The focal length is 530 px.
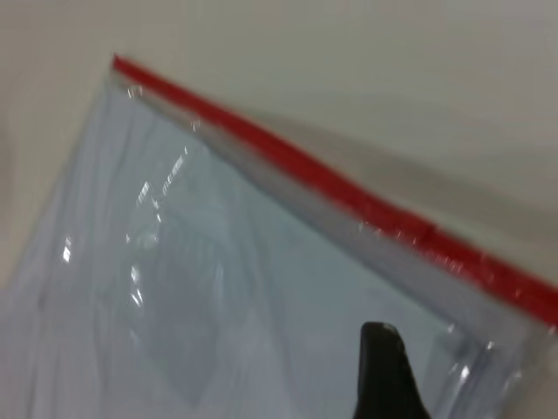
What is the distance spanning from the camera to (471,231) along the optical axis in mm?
176

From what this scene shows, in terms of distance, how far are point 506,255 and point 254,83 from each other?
0.15m

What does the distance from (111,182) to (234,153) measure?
102 millimetres

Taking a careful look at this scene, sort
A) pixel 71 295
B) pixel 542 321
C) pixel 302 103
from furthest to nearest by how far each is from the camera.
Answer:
pixel 71 295 → pixel 302 103 → pixel 542 321

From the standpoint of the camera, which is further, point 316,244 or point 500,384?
point 316,244

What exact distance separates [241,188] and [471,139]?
0.10 m

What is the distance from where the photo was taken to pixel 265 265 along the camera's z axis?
226mm

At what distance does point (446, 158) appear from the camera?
18.9 cm

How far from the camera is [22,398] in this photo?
326 mm

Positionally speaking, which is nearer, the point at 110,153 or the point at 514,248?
the point at 514,248

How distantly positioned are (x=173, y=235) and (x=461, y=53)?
0.16m

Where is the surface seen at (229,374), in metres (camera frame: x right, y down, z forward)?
(-0.019, 0.067, 0.224)

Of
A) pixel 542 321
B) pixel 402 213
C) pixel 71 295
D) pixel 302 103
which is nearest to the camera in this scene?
pixel 542 321

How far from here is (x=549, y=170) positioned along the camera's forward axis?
16.7 cm

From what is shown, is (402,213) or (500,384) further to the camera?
(402,213)

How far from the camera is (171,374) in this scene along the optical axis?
24.7 cm

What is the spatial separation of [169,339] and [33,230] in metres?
0.17

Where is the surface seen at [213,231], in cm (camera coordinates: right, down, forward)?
(-2.9, 0.8, 25.2)

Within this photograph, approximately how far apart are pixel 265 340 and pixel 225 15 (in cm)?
17.7

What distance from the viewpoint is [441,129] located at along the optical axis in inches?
7.59

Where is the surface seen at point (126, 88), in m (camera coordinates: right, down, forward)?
(-0.093, -0.079, 0.336)

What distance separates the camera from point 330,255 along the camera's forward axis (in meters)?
0.21

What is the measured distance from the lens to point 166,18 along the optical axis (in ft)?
1.07
